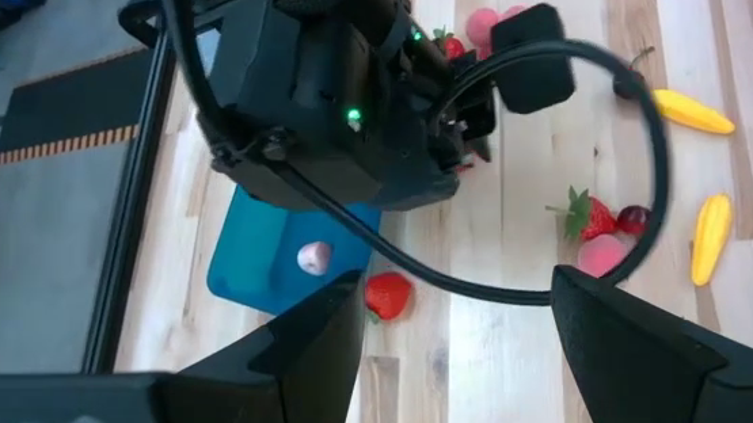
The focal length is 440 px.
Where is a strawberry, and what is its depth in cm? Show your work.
Location: (388, 286)
Edge pixels: (388, 273), (388, 320)
Apparent size = 320 − 273 = 47 px
Real size ≈ 3.9 cm
Depth = focal length × real size / apparent size = 440 × 3.9 / 47 = 36.5 cm
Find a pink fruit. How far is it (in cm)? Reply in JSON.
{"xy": [603, 252], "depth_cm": 30.9}
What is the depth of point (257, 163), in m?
0.17
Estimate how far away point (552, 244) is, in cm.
34.5
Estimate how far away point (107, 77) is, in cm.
221.6
